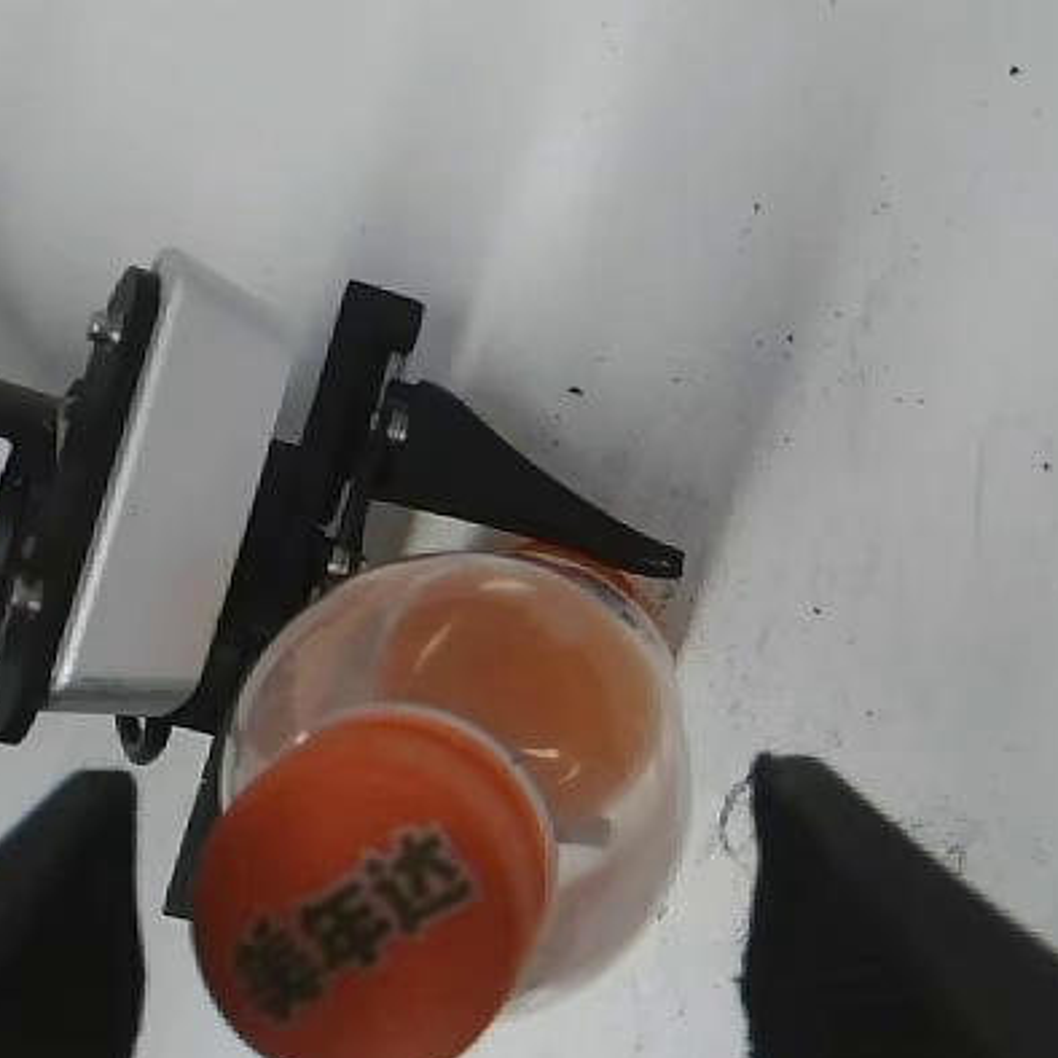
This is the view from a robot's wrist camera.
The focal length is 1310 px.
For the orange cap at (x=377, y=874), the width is three centimetres.
